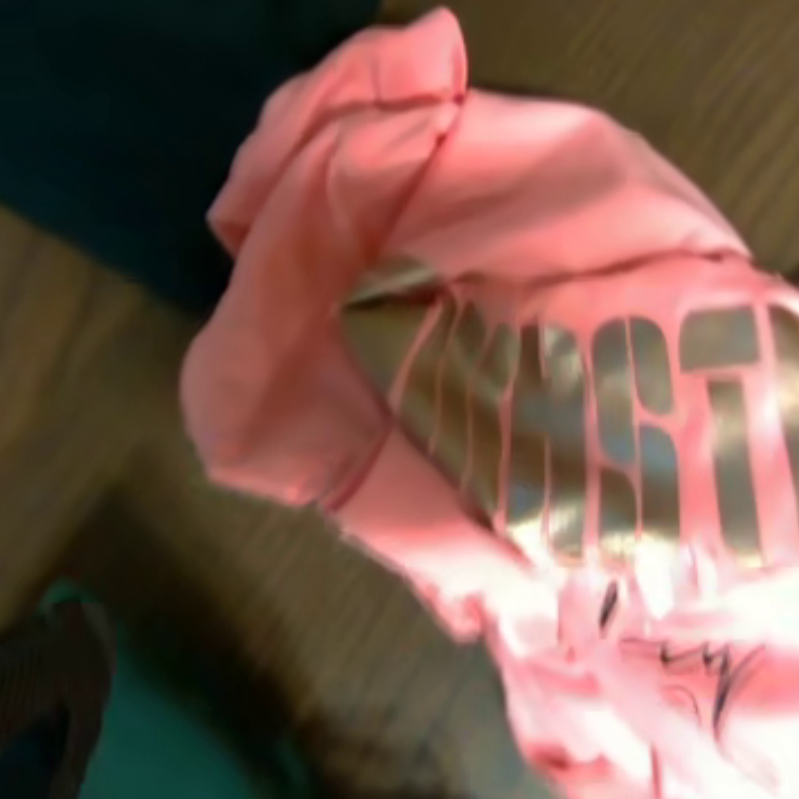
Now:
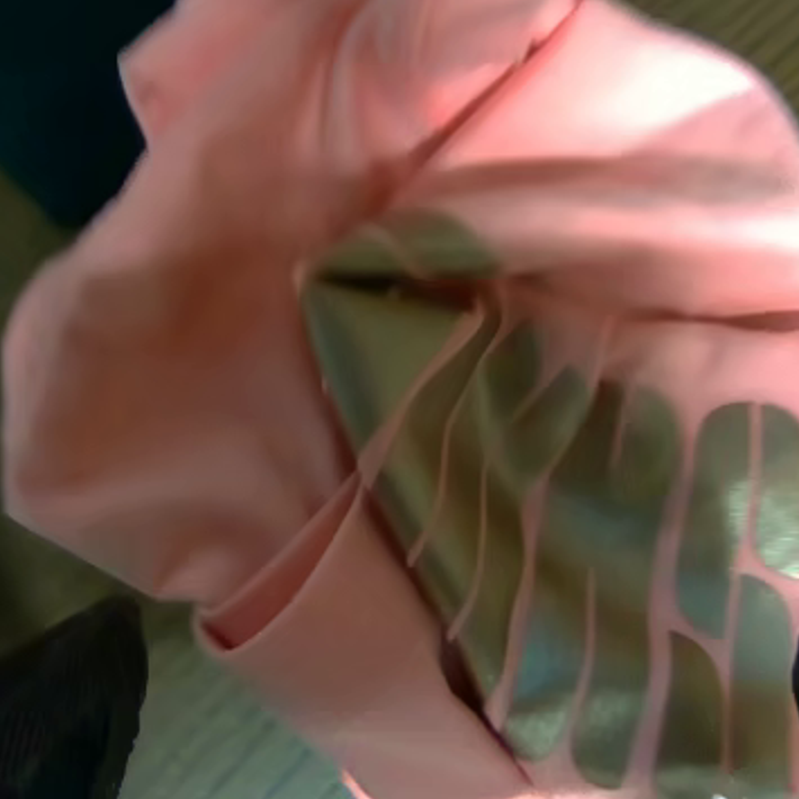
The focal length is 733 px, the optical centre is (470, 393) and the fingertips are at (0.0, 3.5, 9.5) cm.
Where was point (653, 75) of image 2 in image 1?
[521, 132]
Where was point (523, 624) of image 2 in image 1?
[506, 475]
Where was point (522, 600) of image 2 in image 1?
[504, 462]
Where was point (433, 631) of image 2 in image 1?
[451, 489]
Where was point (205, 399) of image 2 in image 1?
[301, 392]
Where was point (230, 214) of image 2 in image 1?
[289, 286]
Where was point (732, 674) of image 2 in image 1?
[639, 480]
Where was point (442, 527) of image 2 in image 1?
[442, 431]
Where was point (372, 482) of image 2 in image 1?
[399, 414]
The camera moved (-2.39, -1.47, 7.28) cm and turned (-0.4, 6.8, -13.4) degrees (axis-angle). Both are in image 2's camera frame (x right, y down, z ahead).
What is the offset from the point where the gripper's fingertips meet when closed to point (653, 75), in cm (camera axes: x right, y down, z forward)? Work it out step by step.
In image 1: (521, 132)
Lens distortion: small
Without the rotation = (521, 132) rotated by (0.4, -6.8, 13.4) degrees = (494, 137)
Shift in x = 494 - 653 = -159 px
Pixels from centre = 494 - 470 = 24 px
Depth = (focal length · move right - pixels from centre · move ahead) / shift = (733 · (-2.39) - 24 · 7.28) / (-159) = (-1751.87 - 174.72) / (-159) = -1926.59 / (-159) = 12.1 cm
Right of the camera = (x - centre x) · depth / focal length = (653 - 470) · 12.1 / 733 = 3.0 cm
Down from the camera = (y - centre y) · depth / focal length = (75 - 393) · 12.1 / 733 = -5.2 cm
From the fingertips = (right, down, depth) - fingertips = (3.0, -5.2, 12.1) - (0.0, 3.5, 9.5) = (3.0, -8.7, 2.6) cm
Would closing now pinch that exact spot? no
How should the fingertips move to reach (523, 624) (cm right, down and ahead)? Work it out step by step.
In image 1: (506, 475)
Lens distortion: small
Without the rotation = (506, 475) rotated by (0.4, -6.8, 13.4) degrees = (400, 466)
Shift in y = 466 - 624 = -158 px
Pixels from centre = 466 - 393 = 73 px
Depth = (focal length · move down - pixels from centre · move ahead) / shift = (733 · (-1.47) - 73 · 7.28) / (-158) = (-1077.51 - 531.44) / (-158) = -1608.95 / (-158) = 10.2 cm
Right of the camera = (x - centre x) · depth / focal length = (523 - 470) · 10.2 / 733 = 0.7 cm
Down from the camera = (y - centre y) · depth / focal length = (624 - 393) · 10.2 / 733 = 3.2 cm
From the fingertips = (right, down, depth) - fingertips = (0.7, 3.2, 10.2) - (0.0, 3.5, 9.5) = (0.7, -0.3, 0.7) cm
Would closing now pinch that exact spot? maybe
